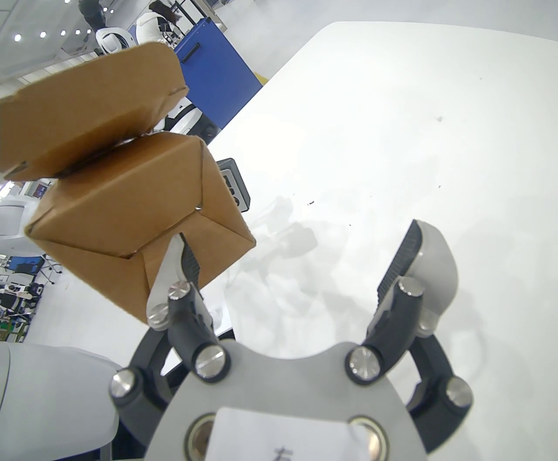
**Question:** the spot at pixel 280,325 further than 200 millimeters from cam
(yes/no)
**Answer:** Yes.

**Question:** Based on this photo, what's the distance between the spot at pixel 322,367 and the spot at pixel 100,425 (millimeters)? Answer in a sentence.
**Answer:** The spot at pixel 100,425 lies at a distance from the spot at pixel 322,367 of about 512 millimeters.

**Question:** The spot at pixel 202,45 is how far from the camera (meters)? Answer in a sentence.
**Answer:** The spot at pixel 202,45 appears at a camera distance of 1.160 meters.

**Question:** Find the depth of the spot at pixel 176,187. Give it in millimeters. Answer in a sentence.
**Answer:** From the viewpoint of this photo, the spot at pixel 176,187 is 122 millimeters away.

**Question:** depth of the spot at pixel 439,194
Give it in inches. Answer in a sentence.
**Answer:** The spot at pixel 439,194 has a depth from the camera of 9.4 inches.

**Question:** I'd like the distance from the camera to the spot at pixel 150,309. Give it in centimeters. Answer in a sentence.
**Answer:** Looking through the camera, the spot at pixel 150,309 is about 8.0 centimeters away.

